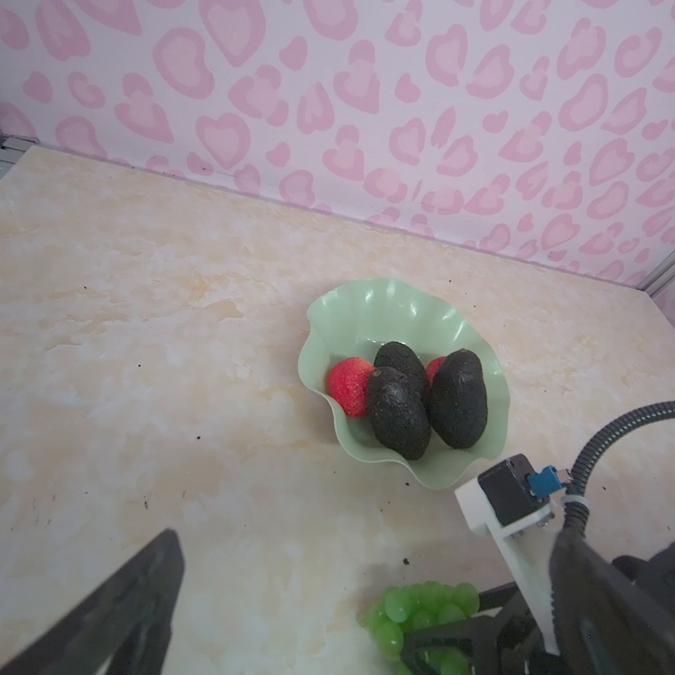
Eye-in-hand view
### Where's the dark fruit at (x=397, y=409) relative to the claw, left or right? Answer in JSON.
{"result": "right"}

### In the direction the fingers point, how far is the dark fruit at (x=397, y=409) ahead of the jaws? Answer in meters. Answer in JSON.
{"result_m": 0.20}

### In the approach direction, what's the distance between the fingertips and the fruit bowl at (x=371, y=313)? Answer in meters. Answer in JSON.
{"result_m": 0.35}

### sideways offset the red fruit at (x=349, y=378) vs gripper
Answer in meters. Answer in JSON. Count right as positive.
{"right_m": -0.01}

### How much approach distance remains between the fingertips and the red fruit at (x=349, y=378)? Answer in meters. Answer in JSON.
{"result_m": 0.24}

